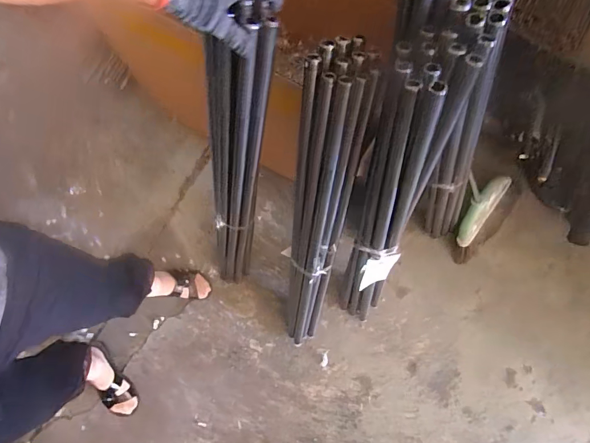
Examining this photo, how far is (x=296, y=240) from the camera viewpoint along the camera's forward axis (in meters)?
0.835

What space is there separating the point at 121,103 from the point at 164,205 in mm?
378

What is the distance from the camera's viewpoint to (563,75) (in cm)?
89.5

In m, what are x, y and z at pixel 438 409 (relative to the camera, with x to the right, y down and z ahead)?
(0.426, 0.559, 1.116)

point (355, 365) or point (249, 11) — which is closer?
point (249, 11)

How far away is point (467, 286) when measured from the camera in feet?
3.836

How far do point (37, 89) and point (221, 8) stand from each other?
116.4cm

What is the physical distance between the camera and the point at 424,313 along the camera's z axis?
45.84 inches

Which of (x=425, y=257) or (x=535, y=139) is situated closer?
(x=535, y=139)

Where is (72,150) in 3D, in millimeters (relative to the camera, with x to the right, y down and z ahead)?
(-776, -245, 1251)

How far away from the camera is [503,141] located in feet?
3.589

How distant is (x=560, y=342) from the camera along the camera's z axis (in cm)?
116.3

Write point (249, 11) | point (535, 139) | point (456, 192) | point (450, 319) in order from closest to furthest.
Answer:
1. point (249, 11)
2. point (456, 192)
3. point (535, 139)
4. point (450, 319)

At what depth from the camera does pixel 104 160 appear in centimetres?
124.3

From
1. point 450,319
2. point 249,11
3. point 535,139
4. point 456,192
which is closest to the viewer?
point 249,11

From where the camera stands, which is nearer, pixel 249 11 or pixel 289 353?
pixel 249 11

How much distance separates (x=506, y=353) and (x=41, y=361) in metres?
1.233

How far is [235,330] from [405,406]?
556 mm

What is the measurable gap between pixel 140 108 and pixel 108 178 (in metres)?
0.265

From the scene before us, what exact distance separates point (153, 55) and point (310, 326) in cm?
102.5

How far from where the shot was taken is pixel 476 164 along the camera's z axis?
1178mm

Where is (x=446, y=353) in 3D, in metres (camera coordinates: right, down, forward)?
(0.458, 0.399, 1.136)

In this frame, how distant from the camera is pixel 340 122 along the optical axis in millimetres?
586
